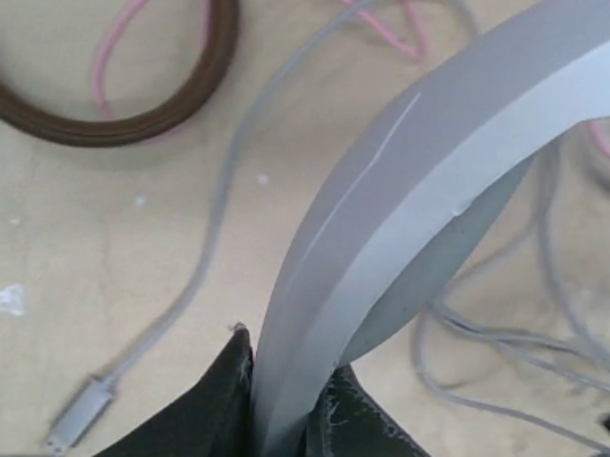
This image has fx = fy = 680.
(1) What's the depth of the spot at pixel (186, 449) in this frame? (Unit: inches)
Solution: 3.2 in
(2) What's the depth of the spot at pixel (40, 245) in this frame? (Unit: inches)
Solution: 14.5 in
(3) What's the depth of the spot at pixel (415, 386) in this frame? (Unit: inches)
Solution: 17.9 in
